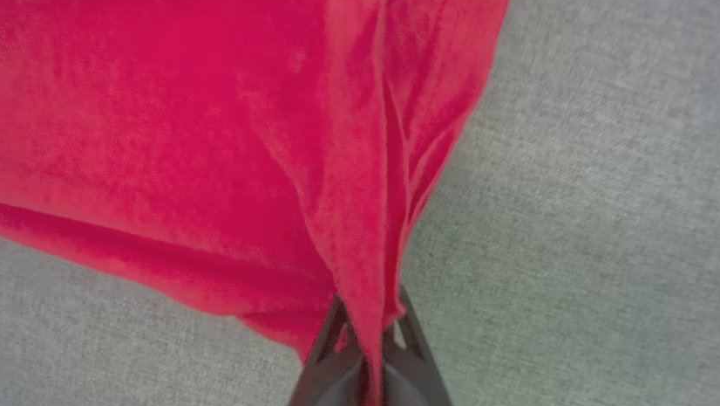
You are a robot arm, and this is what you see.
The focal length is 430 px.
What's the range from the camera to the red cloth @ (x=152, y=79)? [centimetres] 13.2 cm
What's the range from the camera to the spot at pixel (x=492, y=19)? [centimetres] 12.3 cm
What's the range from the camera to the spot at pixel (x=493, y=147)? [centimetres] 12.8 cm
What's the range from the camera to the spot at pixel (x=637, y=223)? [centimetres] 12.5 cm
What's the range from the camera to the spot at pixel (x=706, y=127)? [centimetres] 12.4 cm
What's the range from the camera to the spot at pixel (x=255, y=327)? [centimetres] 13.2 cm
